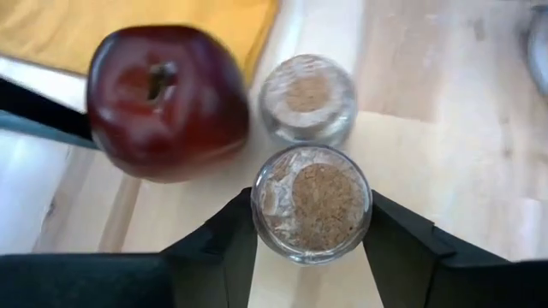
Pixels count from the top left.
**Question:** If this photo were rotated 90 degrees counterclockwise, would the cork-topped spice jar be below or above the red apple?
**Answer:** above

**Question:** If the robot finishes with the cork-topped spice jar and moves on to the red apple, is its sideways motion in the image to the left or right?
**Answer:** left

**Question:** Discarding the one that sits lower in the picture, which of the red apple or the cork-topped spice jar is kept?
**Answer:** the red apple

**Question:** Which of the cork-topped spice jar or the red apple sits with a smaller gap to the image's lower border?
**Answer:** the cork-topped spice jar

